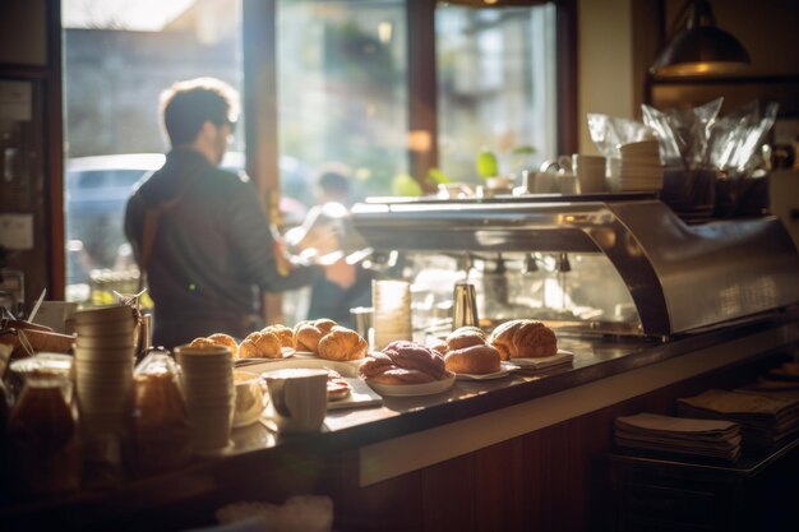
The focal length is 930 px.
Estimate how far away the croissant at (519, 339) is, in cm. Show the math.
Opposite edges: (489, 341), (556, 337)
Actual span: about 17.0 cm
Apparent span = sqrt((556 - 489)^2 + (341 - 337)^2) = 67 px
Depth = focal length * actual span / apparent span = 930 * 17.0 / 67 = 236.0 cm
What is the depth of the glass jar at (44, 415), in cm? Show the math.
Opposite edges: (37, 354), (49, 493)
Actual span: about 21.3 cm
Apparent span = sqrt((49 - 37)^2 + (493 - 354)^2) = 140 px
Depth = focal length * actual span / apparent span = 930 * 21.3 / 140 = 141.5 cm
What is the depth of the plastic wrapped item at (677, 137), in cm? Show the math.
Opposite edges: (641, 105), (722, 105)
Actual span: about 27.9 cm
Apparent span = 722 - 641 = 81 px
Depth = focal length * actual span / apparent span = 930 * 27.9 / 81 = 320.3 cm
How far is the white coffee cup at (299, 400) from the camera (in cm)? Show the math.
Opposite edges: (262, 377), (328, 377)
Actual span: about 11.9 cm
Apparent span = 328 - 262 = 66 px
Depth = focal length * actual span / apparent span = 930 * 11.9 / 66 = 167.7 cm
